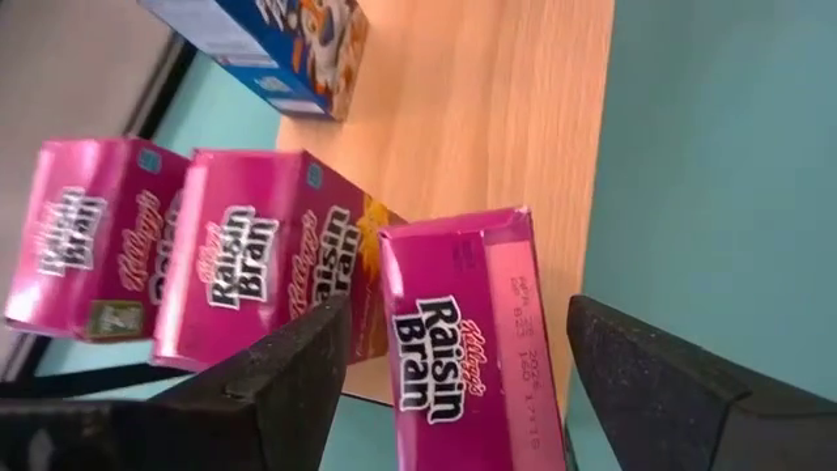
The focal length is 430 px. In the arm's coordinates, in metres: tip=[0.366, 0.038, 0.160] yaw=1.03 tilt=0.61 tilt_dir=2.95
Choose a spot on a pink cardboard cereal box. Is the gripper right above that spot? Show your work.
Pink cardboard cereal box: at (85, 295)
Where the gripper would land: (461, 314)
Offset right in the picture ≈ -0.125 m
Offset up in the picture ≈ 0.008 m
Picture right, in the arm's axes = (cos(yaw), sin(yaw)) = (cos(1.03), sin(1.03)) = (0.515, 0.857)
Picture up, in the arm's axes = (-sin(yaw), cos(yaw)) = (-0.857, 0.515)
Move = offset right × picture right + offset up × picture up = -0.125 × (0.515, 0.857) + 0.008 × (-0.857, 0.515) = (-0.071, -0.103) m
Target = tip + move = (0.366, 0.038) + (-0.071, -0.103) = (0.295, -0.065) m
Length of the move = √((-0.071)² + (-0.103)²) = 0.125 m
Lined up (within 0.02 m)? 0.125 ≥ 0.02, so no
